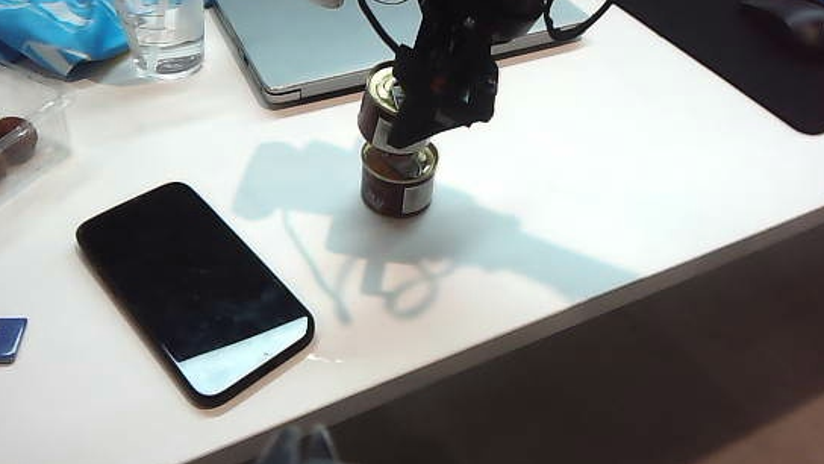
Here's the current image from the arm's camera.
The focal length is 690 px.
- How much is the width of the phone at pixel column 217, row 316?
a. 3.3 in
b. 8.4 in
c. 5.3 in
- a.
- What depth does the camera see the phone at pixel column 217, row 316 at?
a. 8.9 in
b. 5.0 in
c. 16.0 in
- c.
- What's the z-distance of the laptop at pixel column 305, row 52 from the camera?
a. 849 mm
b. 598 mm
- b.
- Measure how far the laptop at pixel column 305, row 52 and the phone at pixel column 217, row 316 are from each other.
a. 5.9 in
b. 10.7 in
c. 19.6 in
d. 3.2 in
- b.
